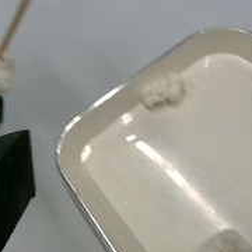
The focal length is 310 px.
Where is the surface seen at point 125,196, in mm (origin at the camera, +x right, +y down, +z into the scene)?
(0, 40, 171)

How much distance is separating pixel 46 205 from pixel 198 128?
0.10 metres

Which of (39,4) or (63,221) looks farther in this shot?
(39,4)

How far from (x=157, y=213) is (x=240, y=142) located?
0.06 meters

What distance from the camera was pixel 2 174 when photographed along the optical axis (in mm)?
75

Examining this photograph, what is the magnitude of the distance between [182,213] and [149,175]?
2.9 centimetres

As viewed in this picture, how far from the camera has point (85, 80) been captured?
0.24 m

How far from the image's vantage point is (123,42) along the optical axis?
0.26 m

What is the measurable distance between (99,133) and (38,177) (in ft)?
0.16

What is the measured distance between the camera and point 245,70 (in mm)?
201

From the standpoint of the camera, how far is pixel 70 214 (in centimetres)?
17.6

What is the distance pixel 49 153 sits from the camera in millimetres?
207

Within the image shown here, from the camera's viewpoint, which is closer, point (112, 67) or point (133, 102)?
point (133, 102)

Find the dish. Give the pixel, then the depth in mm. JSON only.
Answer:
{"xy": [69, 139], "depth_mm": 189}

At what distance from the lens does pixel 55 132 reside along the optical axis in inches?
8.56

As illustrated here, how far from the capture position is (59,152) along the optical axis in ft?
0.59

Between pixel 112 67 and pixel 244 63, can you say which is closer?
pixel 244 63

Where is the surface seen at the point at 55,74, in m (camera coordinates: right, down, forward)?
(-0.059, -0.043, 0.256)
